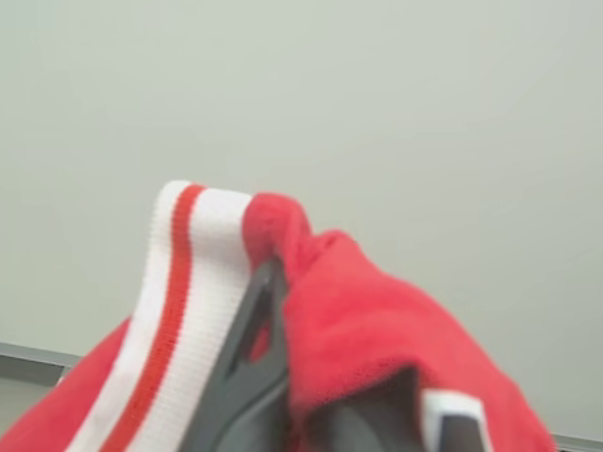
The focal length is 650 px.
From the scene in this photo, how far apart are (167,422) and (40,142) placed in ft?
2.163

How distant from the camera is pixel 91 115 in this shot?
660 mm

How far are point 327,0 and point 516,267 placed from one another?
0.298m

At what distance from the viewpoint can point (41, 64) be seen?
0.650 metres

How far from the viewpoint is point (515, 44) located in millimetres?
526

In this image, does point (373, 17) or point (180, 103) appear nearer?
point (373, 17)

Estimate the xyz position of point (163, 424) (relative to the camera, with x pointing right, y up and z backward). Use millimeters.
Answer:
(-21, -30, -95)

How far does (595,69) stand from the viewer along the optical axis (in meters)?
0.518

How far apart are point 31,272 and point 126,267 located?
135 mm

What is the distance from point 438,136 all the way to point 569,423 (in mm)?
339

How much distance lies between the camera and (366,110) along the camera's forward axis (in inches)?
22.93

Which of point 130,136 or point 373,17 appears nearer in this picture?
point 373,17

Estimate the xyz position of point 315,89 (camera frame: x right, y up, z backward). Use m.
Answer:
(0.011, 0.123, -0.586)

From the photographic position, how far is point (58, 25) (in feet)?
2.054

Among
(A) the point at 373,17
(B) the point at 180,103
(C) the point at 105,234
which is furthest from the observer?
(C) the point at 105,234

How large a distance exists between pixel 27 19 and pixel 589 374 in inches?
25.81

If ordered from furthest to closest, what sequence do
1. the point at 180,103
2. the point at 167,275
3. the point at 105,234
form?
the point at 105,234
the point at 180,103
the point at 167,275

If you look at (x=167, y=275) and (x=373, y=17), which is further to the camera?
(x=373, y=17)

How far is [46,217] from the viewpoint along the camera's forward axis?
733mm

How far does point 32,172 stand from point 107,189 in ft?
0.298

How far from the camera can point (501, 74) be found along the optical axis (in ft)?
1.765

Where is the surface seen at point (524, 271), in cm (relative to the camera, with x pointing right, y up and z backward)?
(20.9, -4.3, -60.7)

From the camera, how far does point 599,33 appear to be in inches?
19.94
